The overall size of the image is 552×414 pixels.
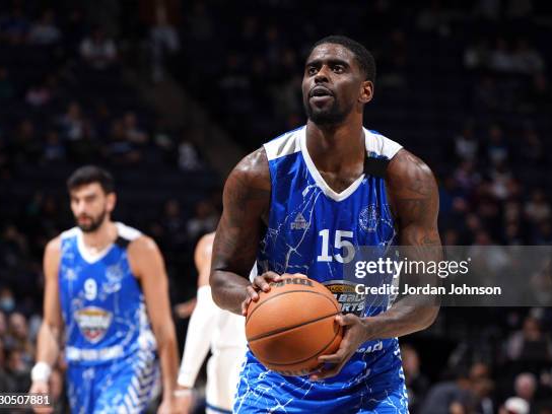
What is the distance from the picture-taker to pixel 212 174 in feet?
49.1

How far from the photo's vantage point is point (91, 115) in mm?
14973

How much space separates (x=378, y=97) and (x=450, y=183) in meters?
2.50

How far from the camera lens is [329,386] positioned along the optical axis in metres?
4.18

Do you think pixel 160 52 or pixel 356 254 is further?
pixel 160 52

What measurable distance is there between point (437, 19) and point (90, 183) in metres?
14.6

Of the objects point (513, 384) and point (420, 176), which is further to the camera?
point (513, 384)

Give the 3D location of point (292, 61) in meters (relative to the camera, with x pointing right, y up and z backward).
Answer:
(0.27, 2.34, -17.17)

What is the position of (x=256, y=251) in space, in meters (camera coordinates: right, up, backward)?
(-0.08, -0.18, -4.34)

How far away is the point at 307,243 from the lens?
168 inches

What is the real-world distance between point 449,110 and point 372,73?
1340 centimetres

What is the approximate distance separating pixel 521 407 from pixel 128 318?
14.7 ft

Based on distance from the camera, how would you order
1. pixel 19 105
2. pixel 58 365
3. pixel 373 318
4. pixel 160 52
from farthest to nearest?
pixel 160 52 → pixel 19 105 → pixel 58 365 → pixel 373 318

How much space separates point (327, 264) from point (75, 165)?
10.0 metres

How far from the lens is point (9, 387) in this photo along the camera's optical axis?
27.7ft

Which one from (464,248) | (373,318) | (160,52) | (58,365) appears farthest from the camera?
(160,52)

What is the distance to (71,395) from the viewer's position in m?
6.55

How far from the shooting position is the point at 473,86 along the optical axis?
17997 mm

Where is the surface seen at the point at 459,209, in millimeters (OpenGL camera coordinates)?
(2556, -35, -14880)

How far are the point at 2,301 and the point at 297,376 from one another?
7377 millimetres

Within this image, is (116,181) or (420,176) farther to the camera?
(116,181)

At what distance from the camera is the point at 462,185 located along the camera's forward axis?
15.5 m

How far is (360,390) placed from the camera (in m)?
4.20
